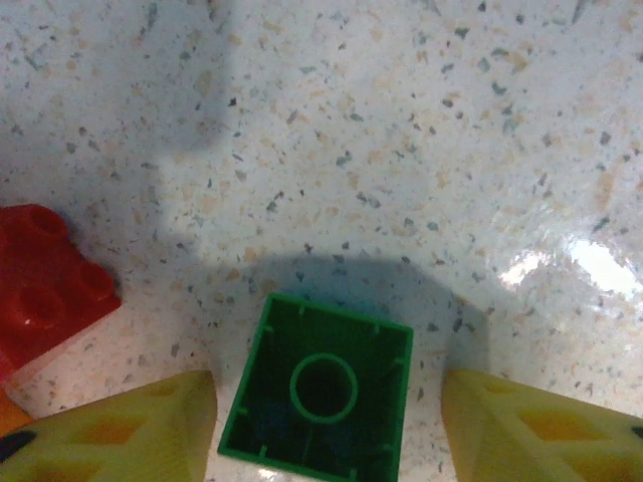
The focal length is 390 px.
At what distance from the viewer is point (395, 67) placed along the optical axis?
0.265ft

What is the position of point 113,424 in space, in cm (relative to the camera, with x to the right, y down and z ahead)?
(-3.8, 3.3, 7.1)

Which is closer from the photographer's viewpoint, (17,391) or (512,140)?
(512,140)

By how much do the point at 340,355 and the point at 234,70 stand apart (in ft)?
0.217

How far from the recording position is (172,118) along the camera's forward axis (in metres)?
0.086

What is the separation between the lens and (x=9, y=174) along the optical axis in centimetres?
9.1

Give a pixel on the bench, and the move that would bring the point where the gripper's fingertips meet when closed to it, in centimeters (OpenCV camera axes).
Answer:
[402, 121], offset (1.5, -6.1, -1.0)

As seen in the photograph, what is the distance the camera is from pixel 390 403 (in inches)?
3.11

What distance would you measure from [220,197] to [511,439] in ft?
0.239

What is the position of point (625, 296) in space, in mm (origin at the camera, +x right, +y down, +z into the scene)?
(68, 12, 87)

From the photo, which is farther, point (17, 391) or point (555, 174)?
point (17, 391)

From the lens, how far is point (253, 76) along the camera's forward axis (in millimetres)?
83

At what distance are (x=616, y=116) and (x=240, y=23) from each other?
0.261 feet

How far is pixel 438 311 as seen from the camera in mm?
91

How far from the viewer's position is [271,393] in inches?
3.54

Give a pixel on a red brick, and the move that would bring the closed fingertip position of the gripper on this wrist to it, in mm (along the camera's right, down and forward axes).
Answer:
(45, 276), offset (-58, -28, -14)

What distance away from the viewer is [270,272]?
0.301 feet

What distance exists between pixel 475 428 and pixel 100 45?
11.1 cm
